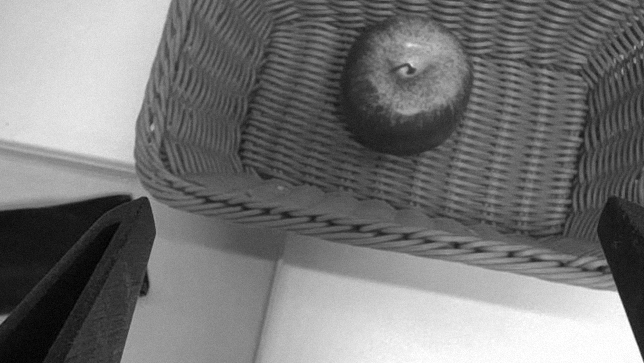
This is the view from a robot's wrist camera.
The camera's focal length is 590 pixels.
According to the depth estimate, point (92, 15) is 46 centimetres from the camera.
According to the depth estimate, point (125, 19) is 45 centimetres from the camera.
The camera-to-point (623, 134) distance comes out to 35 centimetres.
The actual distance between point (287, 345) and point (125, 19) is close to 27 centimetres.
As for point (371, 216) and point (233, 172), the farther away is point (233, 172).
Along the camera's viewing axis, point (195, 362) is 37 centimetres out.
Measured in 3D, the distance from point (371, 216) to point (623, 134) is 16 centimetres.
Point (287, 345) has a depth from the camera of 37 centimetres.
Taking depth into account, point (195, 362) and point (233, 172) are 13 centimetres apart.
